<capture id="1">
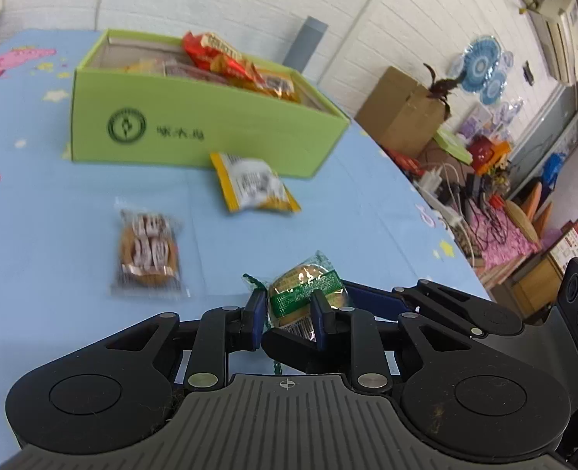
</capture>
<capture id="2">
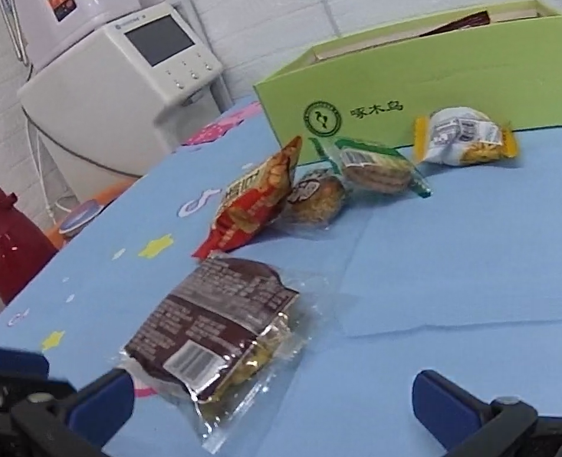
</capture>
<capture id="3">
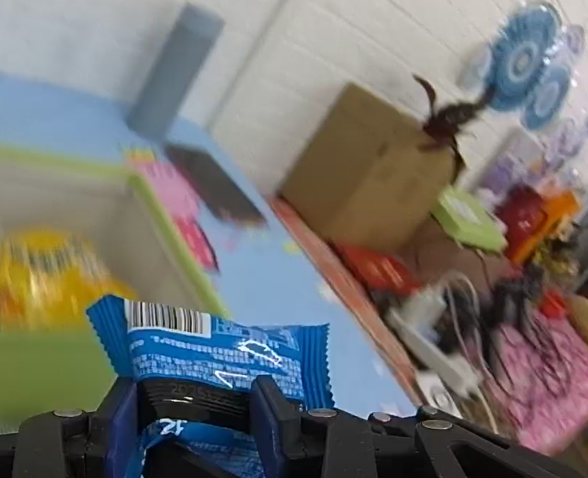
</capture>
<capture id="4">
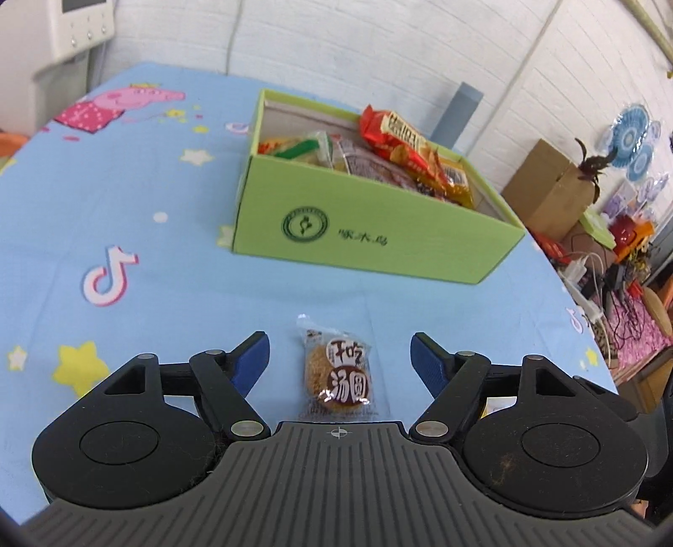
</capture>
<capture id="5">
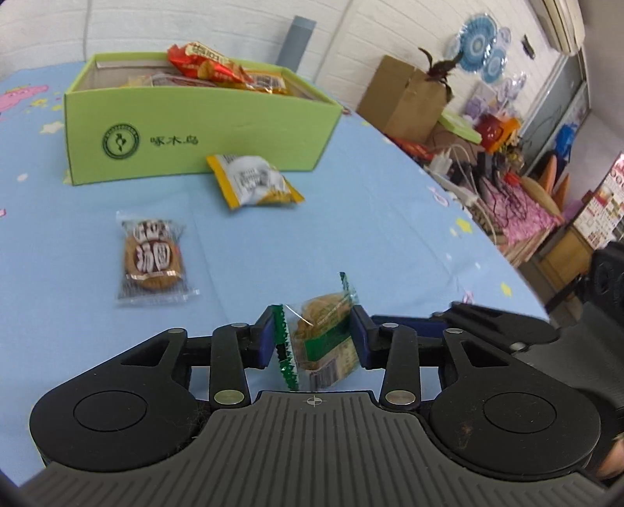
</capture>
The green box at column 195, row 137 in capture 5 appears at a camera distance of 0.239 m.
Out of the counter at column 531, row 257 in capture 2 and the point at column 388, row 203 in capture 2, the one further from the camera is the point at column 388, row 203 in capture 2.
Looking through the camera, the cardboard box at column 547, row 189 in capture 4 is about 0.768 m away.
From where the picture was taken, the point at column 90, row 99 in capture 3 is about 0.674 m away.
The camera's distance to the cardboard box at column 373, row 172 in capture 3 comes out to 0.896 m.
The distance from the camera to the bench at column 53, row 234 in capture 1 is 0.158 m.
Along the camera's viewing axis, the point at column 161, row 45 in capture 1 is 0.277 m out.
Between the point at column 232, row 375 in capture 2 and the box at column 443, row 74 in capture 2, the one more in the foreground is the point at column 232, row 375 in capture 2.
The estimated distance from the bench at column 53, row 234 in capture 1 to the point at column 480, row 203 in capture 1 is 1.474 m.
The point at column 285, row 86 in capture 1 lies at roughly 0.342 m from the camera.
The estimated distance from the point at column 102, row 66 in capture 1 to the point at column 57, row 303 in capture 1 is 0.292 m.
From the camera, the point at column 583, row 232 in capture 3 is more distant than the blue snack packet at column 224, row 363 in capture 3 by 2.158 m.
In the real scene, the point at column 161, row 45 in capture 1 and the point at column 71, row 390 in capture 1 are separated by 0.374 m, point to point.
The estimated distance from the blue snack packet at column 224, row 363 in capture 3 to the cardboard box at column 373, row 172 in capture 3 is 0.771 m.
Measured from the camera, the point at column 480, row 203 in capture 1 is 1.149 m away.
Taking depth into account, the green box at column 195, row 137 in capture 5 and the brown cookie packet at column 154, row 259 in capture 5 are 0.135 m apart.
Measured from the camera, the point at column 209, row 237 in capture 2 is 0.339 m away.
